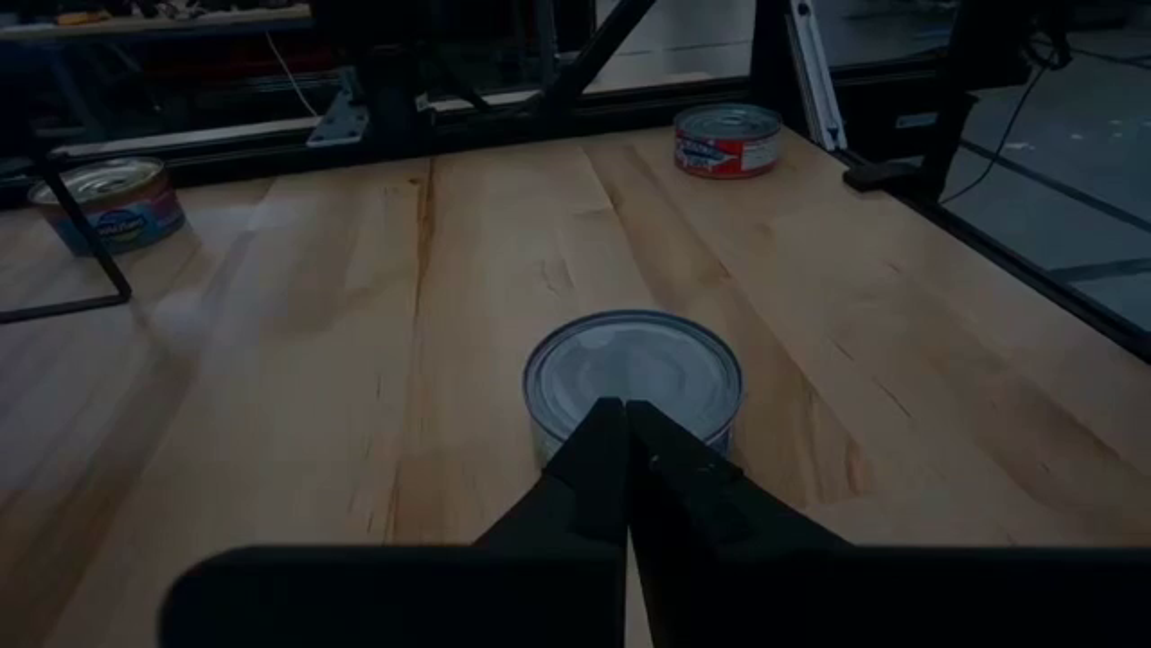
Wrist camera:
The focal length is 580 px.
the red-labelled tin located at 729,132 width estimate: 0.077 m
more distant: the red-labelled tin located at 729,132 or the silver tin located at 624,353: the red-labelled tin
